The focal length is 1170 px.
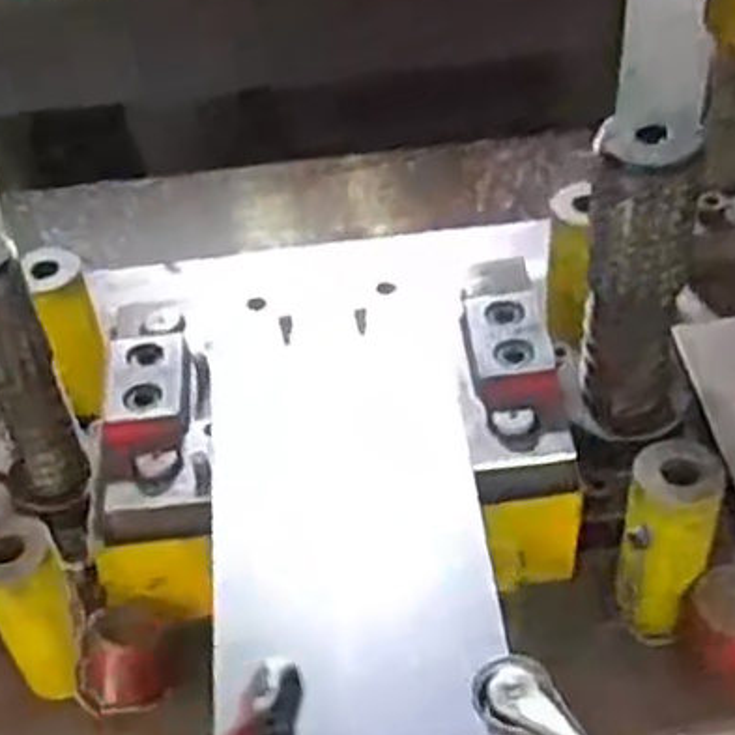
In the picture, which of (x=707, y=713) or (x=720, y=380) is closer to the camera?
(x=707, y=713)

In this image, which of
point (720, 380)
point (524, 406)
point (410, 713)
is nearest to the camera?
point (410, 713)

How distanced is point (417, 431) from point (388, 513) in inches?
2.06

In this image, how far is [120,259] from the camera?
4.316 ft

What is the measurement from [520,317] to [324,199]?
93.1 cm

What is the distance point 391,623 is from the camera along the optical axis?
0.48 metres

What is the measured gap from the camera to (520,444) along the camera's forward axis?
0.55 meters

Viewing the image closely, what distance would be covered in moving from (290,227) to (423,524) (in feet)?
3.16

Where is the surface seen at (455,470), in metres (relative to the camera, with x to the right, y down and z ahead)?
(0.041, 0.048, 0.537)

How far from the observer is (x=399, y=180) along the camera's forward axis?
4.987 feet

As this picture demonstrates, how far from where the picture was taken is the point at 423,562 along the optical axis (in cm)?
50.1

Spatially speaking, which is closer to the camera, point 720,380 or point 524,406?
point 524,406

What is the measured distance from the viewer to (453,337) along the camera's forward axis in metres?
0.60

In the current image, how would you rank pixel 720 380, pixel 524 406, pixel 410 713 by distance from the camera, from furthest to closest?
pixel 720 380, pixel 524 406, pixel 410 713

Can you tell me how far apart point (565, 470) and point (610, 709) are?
134mm

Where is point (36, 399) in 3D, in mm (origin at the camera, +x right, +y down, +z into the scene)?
(-158, 16, 559)

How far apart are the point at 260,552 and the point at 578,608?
17.6 cm

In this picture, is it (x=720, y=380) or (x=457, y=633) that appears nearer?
(x=457, y=633)

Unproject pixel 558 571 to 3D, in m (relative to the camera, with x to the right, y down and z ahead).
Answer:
(0.097, 0.103, 0.583)

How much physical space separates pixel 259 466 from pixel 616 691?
0.21m

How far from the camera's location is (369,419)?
0.57 metres

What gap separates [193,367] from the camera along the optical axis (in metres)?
0.60

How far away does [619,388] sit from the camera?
1.995ft
